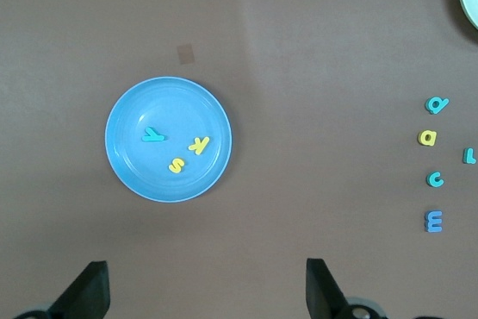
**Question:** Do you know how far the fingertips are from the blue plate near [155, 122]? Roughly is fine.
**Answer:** 399 mm.

